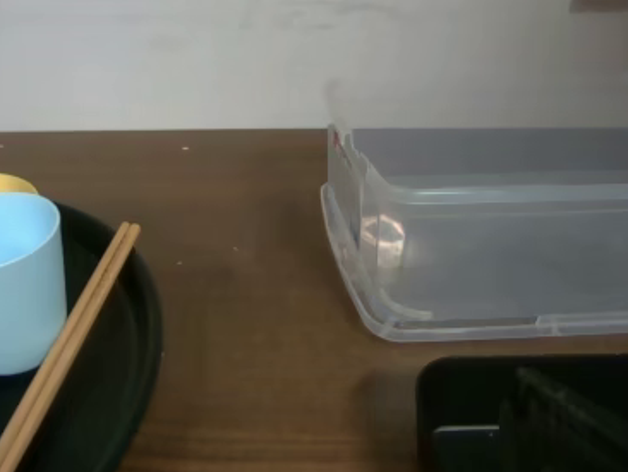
Give me the depth of the chopstick. Answer in inches.

10.4 inches

Give me the depth of the black tray at column 91, row 423. Answer in inches.

11.3 inches

Gripper-to-black tray at column 91, row 423 alignment offset, please. Answer in inches.

Left: 2.9 inches, down: 6.2 inches

left/right + up/down from the gripper's centerline to the chopstick
Answer in inches.

Left: 4.2 inches, down: 5.9 inches

